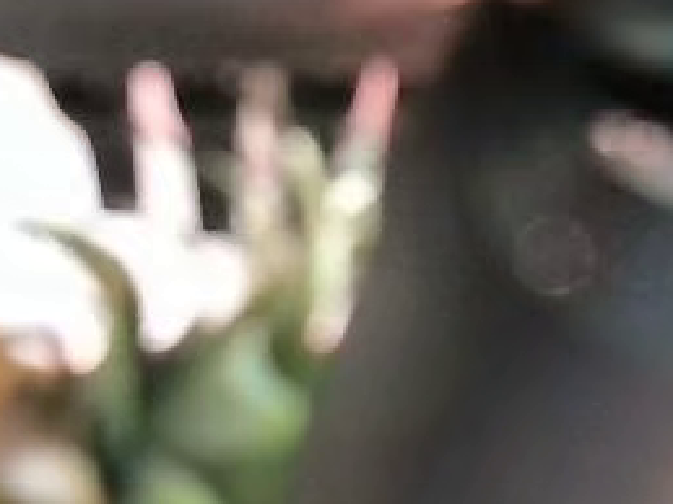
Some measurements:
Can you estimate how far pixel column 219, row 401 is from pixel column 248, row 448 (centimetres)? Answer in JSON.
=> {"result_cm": 0.8}
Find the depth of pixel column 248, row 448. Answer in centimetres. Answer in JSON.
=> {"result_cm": 11.0}
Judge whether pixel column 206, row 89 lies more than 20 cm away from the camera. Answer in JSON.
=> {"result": false}
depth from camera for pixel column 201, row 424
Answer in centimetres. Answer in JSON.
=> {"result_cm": 11.1}
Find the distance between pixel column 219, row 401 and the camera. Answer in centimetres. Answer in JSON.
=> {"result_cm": 11.0}
